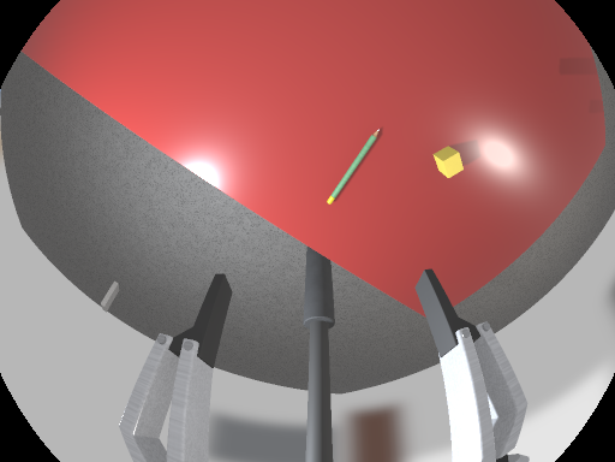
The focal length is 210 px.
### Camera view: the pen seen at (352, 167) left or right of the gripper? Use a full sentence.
With respect to the fingers, the pen seen at (352, 167) is located on the right.

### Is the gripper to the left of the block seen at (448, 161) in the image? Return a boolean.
True

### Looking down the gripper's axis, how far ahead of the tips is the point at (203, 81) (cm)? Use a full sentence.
Looking down the gripper's axis, the fingertips are behind the point at (203, 81) by 23.8 cm.

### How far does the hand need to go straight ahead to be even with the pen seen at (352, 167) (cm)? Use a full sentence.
Only counting the approach direction, the pen seen at (352, 167) is forward of the fingertip plane by 22.3 cm.

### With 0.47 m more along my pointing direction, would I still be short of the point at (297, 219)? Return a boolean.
False

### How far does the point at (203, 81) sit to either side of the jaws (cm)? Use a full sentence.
To be in line with the point at (203, 81), the fingertips should slide 15.9 cm to the left.

